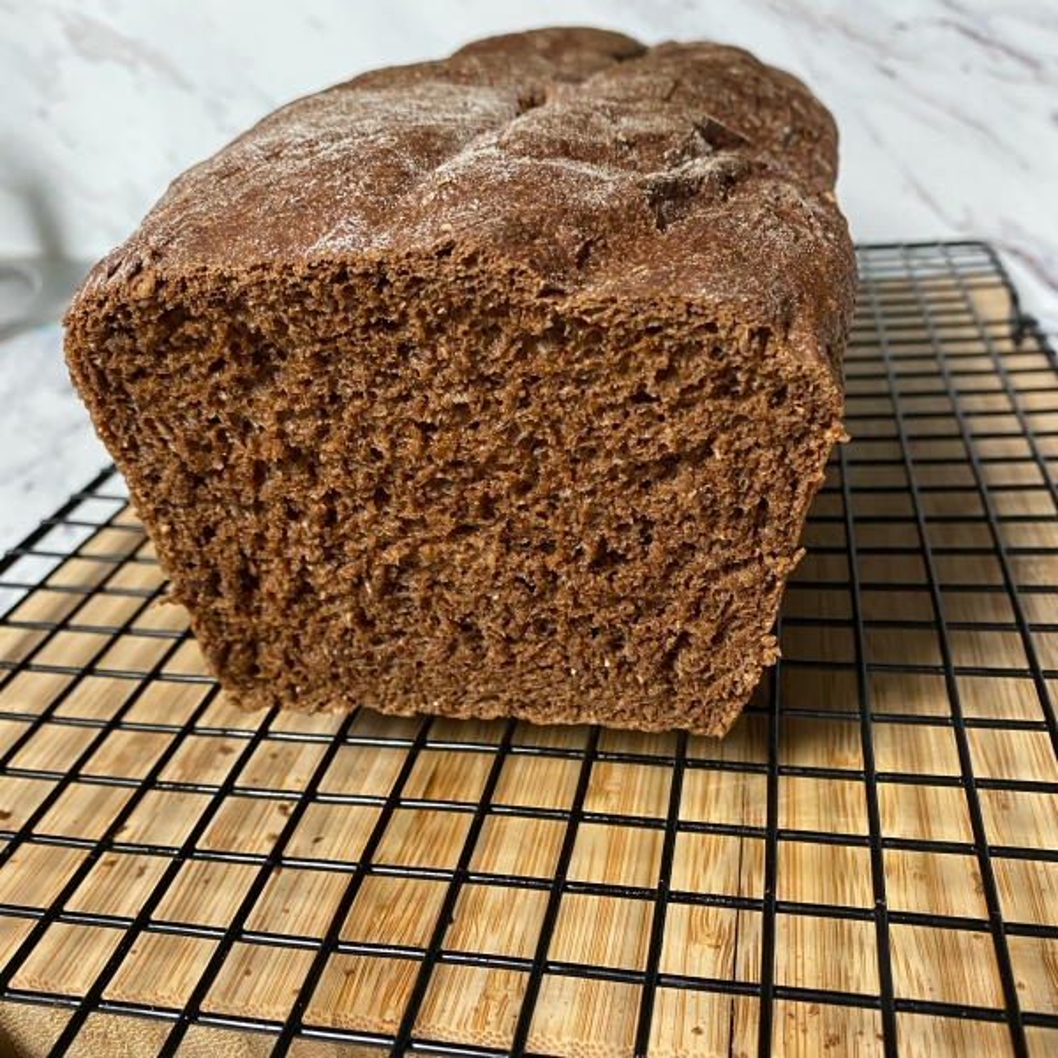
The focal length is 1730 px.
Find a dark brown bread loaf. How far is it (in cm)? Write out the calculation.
Location: (491, 383)
Edges: (141, 515), (850, 245)
Apparent size = sqrt((850 - 141)^2 + (515 - 245)^2) = 759 px
Actual size ≈ 11.3 cm
Depth = focal length * actual size / apparent size = 1730 * 11.3 / 759 = 25.8 cm
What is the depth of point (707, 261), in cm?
24.2
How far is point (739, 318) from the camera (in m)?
0.23
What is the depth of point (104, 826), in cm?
27.5
